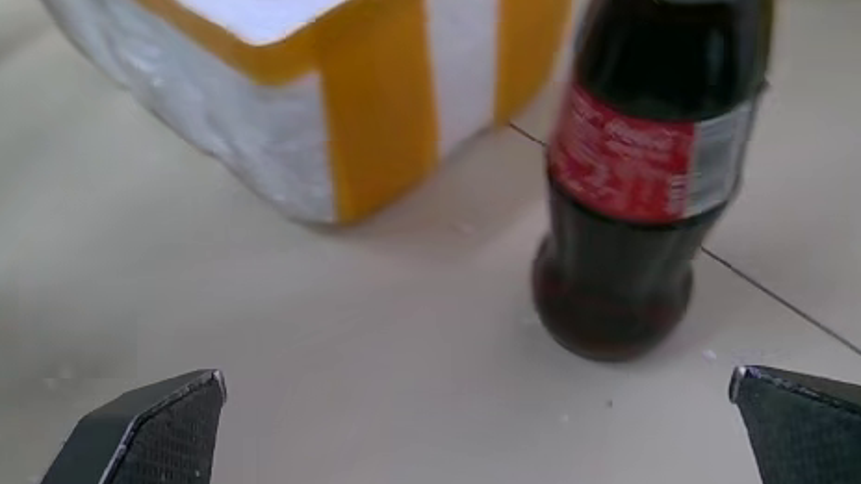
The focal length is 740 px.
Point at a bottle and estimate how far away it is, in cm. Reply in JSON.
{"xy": [674, 38], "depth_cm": 17.0}
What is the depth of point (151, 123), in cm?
36.9
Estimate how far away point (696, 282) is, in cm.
29.1
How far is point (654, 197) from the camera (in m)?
0.197
